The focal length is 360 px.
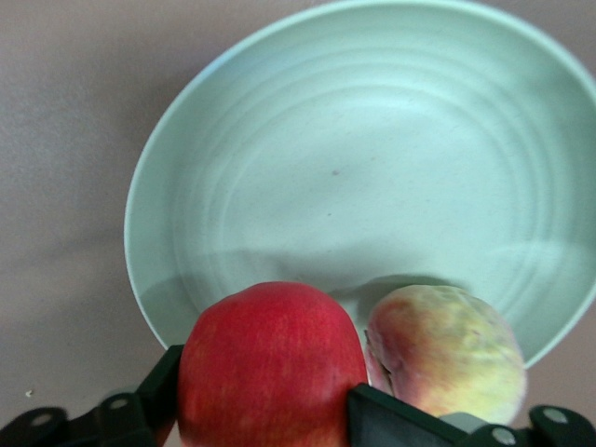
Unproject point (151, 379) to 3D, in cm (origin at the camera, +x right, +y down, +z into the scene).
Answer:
(-5.2, 5.4, 12.4)

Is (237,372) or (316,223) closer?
(237,372)

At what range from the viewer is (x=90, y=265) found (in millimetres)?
193

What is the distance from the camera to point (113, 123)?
15.9cm

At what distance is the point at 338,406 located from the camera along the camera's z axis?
4.61 inches

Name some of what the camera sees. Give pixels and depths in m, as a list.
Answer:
- peach (448, 358): 0.148 m
- green plate (372, 169): 0.169 m
- round red fruit (270, 368): 0.117 m

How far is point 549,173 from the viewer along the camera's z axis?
164 millimetres

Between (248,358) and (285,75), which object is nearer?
(248,358)

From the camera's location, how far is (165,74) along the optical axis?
0.493 ft

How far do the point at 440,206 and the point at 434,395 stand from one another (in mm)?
86

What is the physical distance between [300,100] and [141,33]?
69 millimetres

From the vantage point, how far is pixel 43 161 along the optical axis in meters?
0.17

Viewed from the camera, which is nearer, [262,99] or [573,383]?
[262,99]

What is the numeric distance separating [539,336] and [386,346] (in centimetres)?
9.1

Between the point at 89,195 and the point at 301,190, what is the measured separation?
10.3cm

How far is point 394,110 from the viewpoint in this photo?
0.513ft

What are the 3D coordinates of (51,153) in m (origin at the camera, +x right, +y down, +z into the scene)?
(-0.114, -0.033, 0.164)

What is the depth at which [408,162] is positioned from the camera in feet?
0.55
